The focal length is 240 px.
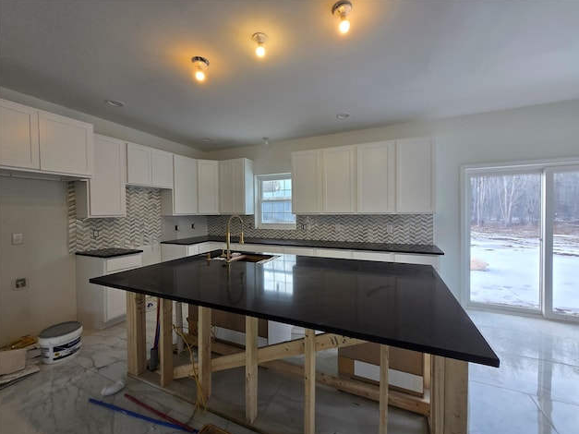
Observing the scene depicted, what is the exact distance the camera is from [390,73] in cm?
213

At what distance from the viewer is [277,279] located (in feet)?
5.24

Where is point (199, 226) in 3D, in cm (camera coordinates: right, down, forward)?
(-181, 20, 478)

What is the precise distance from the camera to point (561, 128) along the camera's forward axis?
8.93 ft

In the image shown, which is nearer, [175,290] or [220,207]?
[175,290]

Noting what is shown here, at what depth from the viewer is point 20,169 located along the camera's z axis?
2.15m

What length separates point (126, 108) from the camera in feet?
9.29

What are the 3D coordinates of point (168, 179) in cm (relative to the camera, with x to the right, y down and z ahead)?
(-193, -60, 378)

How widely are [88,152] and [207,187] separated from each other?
1.88m

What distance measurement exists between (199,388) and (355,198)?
2.79 m

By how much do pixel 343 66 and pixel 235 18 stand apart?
0.95 meters

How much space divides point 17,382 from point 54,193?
1860 mm

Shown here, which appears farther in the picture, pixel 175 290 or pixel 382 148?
pixel 382 148

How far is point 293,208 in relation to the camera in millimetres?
3811

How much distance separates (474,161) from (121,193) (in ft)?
15.3

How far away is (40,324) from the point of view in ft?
8.50

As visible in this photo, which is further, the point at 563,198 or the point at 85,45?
the point at 563,198

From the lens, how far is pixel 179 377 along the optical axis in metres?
1.85

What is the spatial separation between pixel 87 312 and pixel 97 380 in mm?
1249

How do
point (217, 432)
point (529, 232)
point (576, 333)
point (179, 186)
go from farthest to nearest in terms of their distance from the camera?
1. point (179, 186)
2. point (529, 232)
3. point (576, 333)
4. point (217, 432)

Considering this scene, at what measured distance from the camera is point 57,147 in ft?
7.88

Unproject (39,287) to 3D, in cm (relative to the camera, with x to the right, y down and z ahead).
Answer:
(-273, 77, 258)

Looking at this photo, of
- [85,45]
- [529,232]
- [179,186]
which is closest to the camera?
[85,45]
